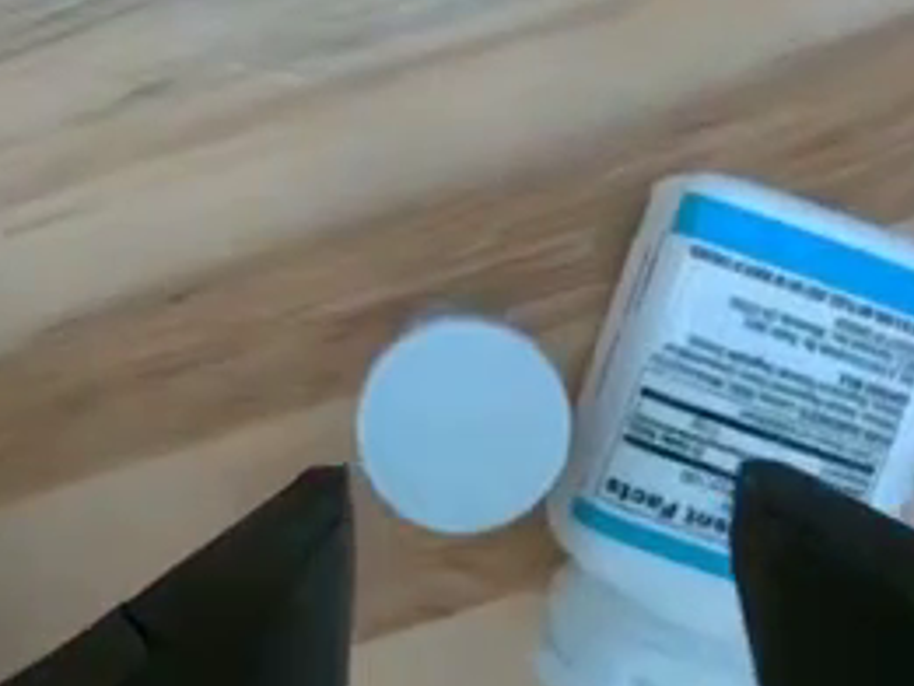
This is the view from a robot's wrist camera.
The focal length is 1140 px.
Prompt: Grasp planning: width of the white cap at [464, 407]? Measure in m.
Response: 0.026

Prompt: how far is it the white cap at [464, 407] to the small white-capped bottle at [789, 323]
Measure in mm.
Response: 54

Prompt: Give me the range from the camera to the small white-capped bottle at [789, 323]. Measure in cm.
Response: 16.3

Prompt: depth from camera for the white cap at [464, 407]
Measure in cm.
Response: 13.9

